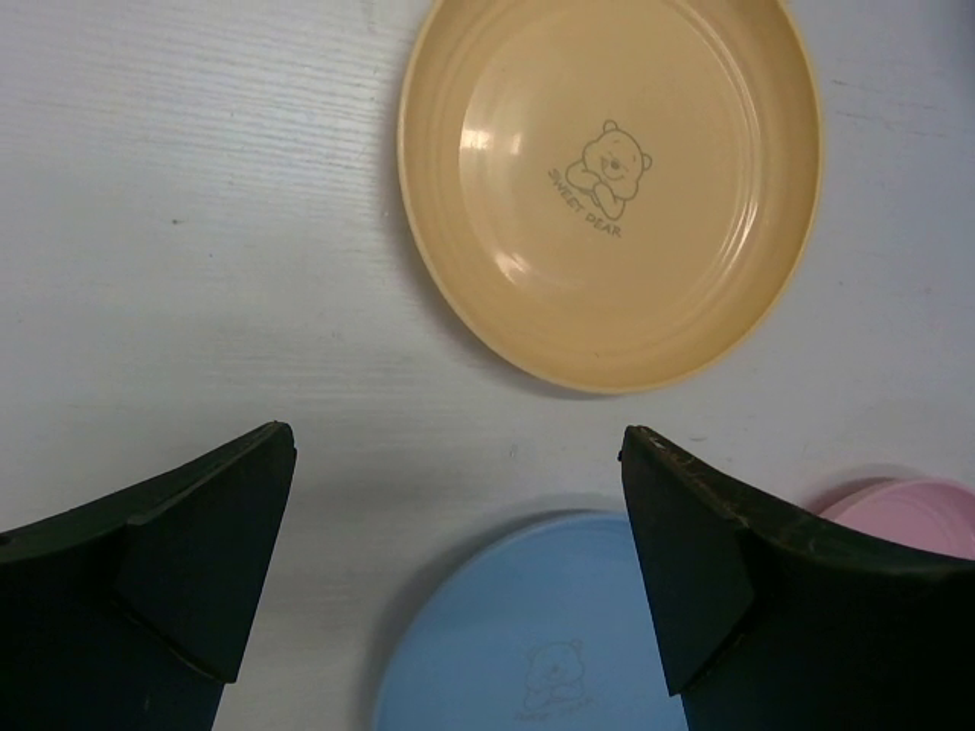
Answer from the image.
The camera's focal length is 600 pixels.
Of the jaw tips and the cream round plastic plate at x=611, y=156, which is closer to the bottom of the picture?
The jaw tips
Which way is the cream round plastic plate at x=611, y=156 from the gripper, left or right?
Right
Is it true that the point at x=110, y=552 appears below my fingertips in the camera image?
Yes
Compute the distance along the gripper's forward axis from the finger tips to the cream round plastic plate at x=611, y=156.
16.4 centimetres
